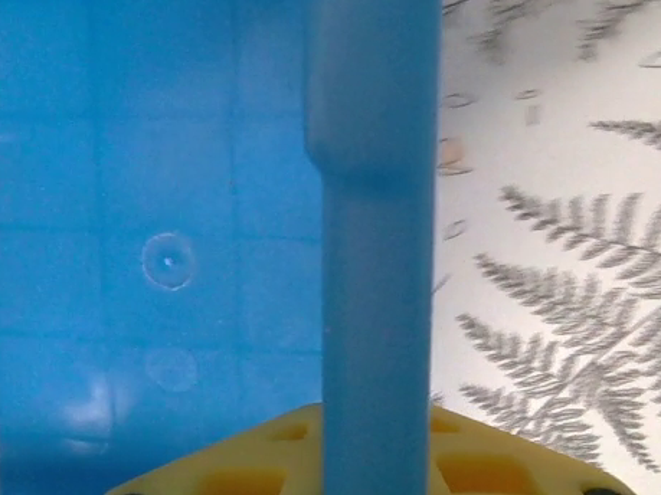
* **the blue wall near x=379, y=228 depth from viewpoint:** 5.2 cm
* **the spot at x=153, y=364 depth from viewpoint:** 17.5 cm
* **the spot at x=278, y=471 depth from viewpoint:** 7.2 cm
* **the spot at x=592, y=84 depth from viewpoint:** 14.1 cm
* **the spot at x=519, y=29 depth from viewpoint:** 14.2 cm
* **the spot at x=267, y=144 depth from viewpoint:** 15.6 cm
